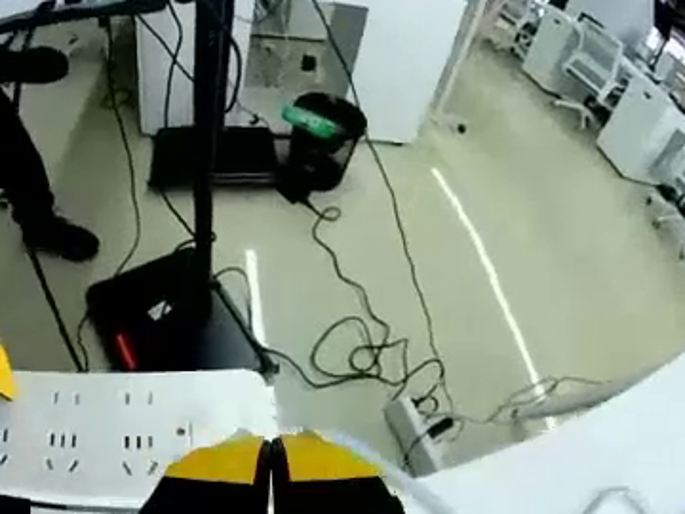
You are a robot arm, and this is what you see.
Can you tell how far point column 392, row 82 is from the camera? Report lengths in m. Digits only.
1.535
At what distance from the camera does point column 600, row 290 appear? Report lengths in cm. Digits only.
162.8
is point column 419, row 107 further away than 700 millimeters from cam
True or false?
true
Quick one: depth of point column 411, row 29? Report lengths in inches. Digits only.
53.0
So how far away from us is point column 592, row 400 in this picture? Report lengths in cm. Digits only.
74.4
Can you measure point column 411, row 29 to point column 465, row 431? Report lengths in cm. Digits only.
138.1
